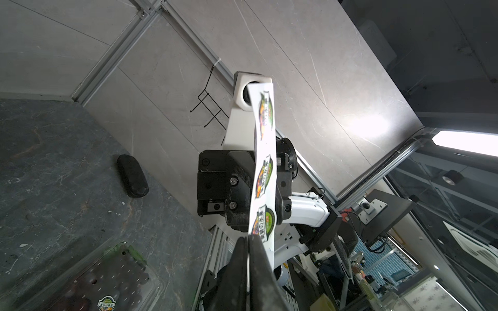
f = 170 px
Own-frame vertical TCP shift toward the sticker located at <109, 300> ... down
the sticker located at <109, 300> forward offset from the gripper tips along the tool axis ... 8.5 centimetres
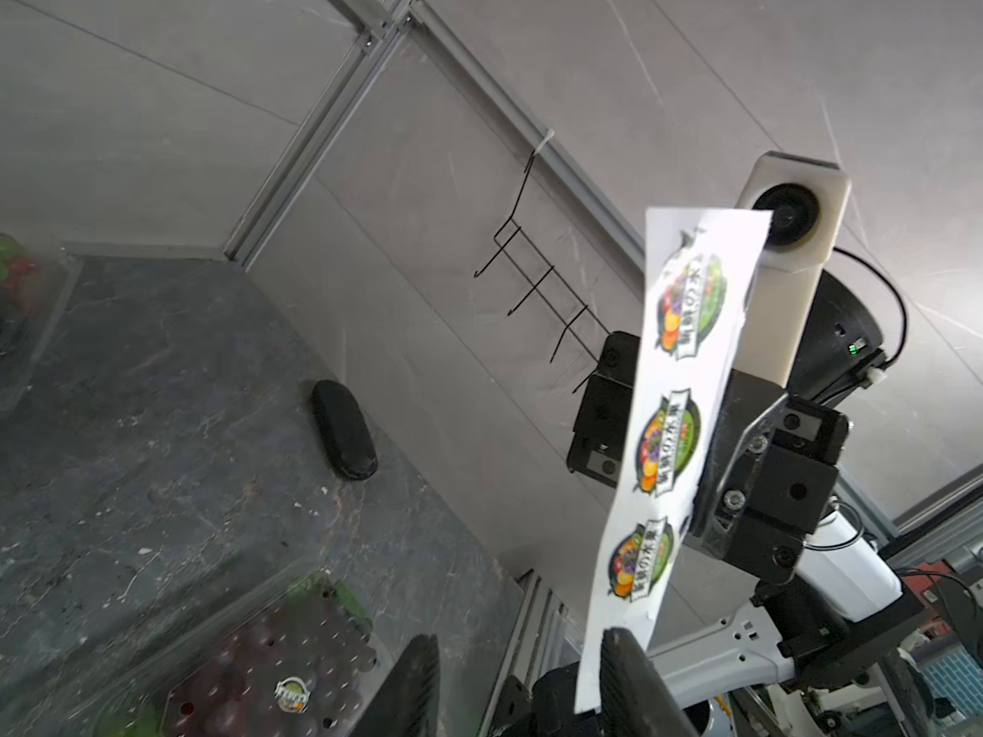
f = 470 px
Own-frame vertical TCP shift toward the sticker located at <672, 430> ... up
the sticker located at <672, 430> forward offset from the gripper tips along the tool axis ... 1.9 centimetres
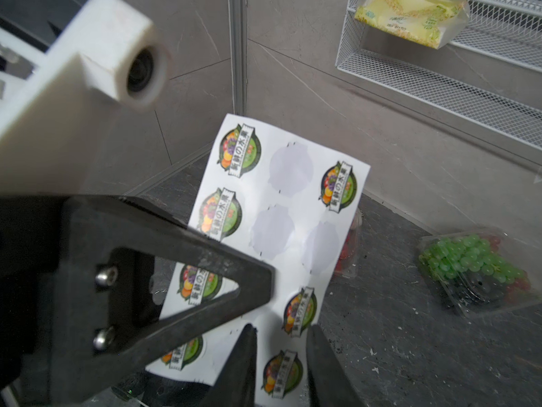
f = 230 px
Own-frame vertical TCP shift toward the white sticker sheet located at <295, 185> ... up
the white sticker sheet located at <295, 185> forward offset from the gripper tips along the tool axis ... 3.6 centimetres
